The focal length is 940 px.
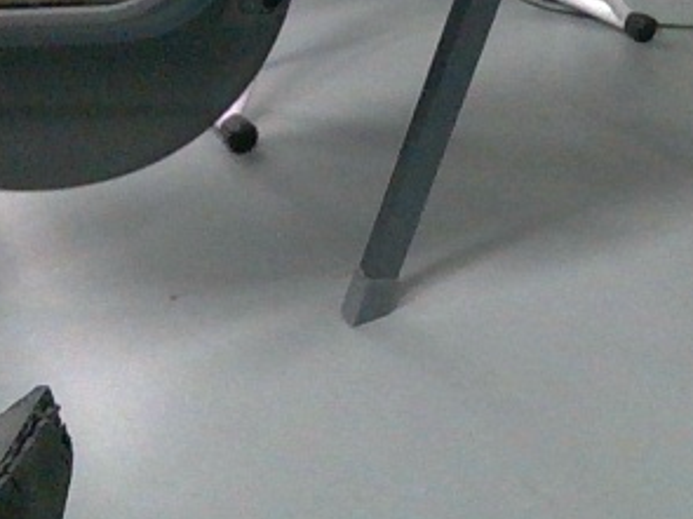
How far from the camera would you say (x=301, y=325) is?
0.958 meters

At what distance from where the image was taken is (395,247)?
97.9 centimetres

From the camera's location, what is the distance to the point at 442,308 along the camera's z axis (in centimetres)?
96.7

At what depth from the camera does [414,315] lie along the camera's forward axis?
0.961 meters

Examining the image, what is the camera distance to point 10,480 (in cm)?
8.7

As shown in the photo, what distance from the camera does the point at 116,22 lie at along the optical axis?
676mm
